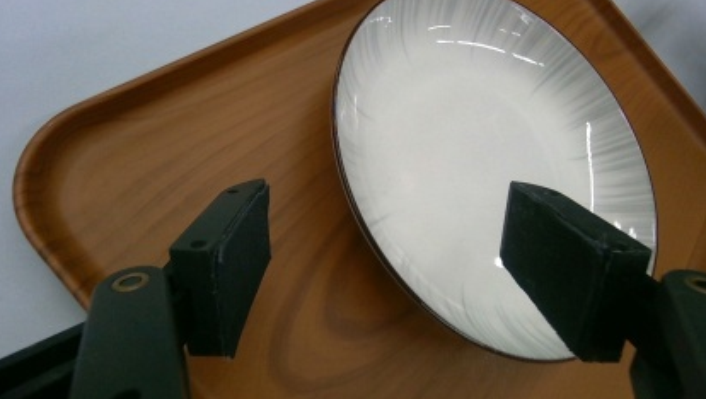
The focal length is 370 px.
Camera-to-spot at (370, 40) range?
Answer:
16.7 centimeters
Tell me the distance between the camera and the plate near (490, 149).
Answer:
20.0 centimeters
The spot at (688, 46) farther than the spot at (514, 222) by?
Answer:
24.0 centimeters
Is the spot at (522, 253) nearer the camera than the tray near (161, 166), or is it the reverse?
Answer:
The spot at (522, 253)
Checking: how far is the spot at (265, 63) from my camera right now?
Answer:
16.6 centimeters
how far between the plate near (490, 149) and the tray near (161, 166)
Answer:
16.0 centimeters
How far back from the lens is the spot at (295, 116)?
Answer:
16.5 centimeters
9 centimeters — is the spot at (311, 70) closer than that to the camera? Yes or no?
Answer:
No
